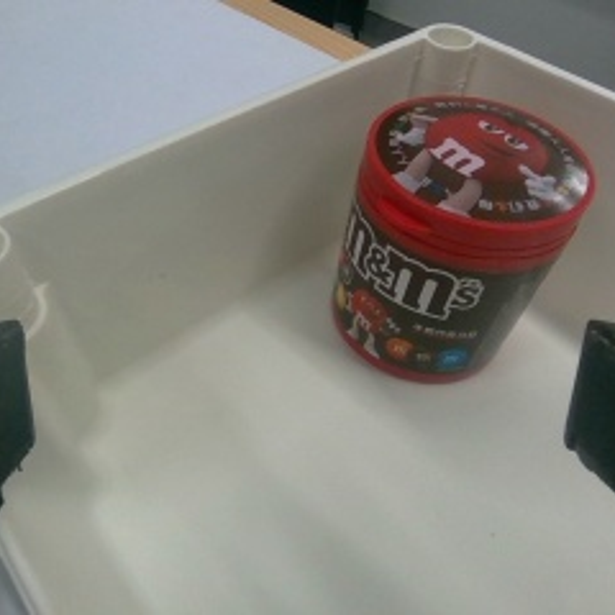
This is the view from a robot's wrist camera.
the white tray at 257,480 distance from the can at 475,178: 10.8 centimeters
real length of the can: 9.3 centimeters
nearest pick (the can, the white tray): the can
